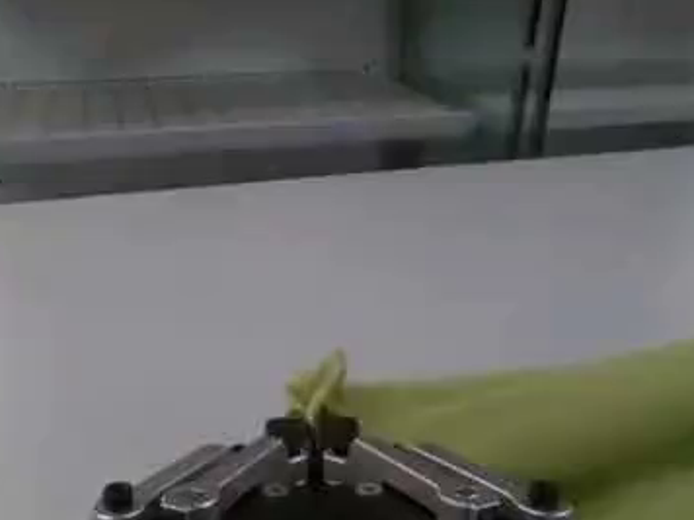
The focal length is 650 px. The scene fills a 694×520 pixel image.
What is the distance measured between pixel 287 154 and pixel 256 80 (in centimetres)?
17.6

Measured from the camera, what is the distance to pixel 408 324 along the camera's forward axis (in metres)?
0.368

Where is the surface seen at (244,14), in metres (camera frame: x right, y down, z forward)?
(-0.211, -0.501, 1.302)

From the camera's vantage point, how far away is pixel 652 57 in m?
1.709

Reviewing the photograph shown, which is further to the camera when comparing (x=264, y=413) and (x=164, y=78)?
(x=164, y=78)

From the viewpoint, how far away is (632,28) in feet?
5.429

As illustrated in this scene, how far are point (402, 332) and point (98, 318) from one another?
170 millimetres

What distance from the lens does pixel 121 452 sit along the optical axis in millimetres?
256

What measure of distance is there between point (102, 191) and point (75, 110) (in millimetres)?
262

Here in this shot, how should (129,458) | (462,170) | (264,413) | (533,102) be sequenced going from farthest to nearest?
(533,102), (462,170), (264,413), (129,458)

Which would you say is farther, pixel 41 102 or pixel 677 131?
pixel 677 131

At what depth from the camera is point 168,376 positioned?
30.5 centimetres

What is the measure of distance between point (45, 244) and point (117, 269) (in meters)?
0.070

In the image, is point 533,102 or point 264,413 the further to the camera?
point 533,102

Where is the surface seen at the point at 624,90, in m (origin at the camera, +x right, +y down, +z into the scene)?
(0.560, -0.345, 1.386)

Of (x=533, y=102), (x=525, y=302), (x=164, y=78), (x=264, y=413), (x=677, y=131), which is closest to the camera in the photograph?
(x=264, y=413)

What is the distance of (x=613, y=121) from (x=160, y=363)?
1.141 metres

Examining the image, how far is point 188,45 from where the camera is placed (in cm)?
128.4

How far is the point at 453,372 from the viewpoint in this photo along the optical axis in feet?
1.073

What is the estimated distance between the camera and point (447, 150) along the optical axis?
1.278 m

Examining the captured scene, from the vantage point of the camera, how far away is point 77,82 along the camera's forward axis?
1229mm

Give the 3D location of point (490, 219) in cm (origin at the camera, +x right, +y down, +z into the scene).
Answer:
(11.1, -3.2, 52.3)

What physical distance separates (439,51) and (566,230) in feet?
2.741
